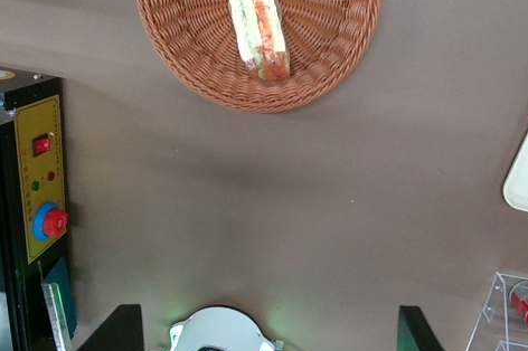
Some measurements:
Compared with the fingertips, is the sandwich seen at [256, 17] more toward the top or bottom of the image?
Top
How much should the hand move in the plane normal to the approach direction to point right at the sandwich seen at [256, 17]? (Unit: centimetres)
4.0 centimetres left, then 17.0 centimetres up
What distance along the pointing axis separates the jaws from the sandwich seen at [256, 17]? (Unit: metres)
0.349 metres
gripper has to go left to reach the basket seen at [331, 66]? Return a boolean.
False
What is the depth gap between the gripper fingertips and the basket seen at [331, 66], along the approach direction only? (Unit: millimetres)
419 millimetres
